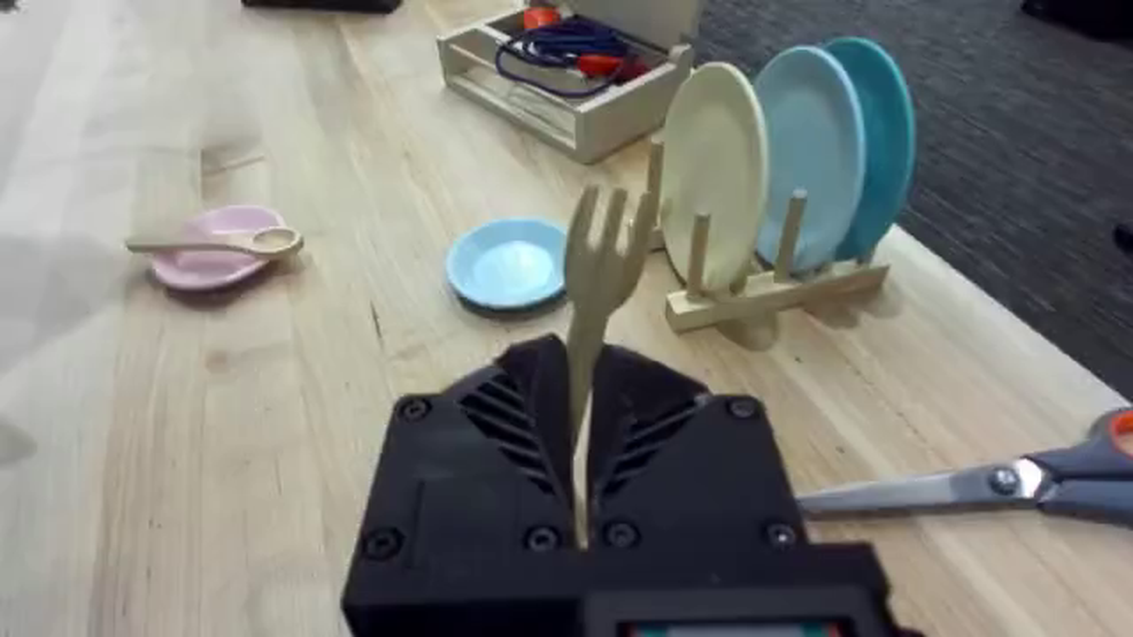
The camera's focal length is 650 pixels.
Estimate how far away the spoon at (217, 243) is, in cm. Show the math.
True size ≈ 11.1 cm
Opposite edges: (126, 243), (301, 243)
Size in the image = 301 − 126 = 175 px
Depth = focal length × true size ÷ size in the image = 650 × 11.1 ÷ 175 = 41.2 cm
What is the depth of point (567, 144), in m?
0.47
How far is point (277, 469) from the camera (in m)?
0.30
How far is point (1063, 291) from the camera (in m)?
1.57
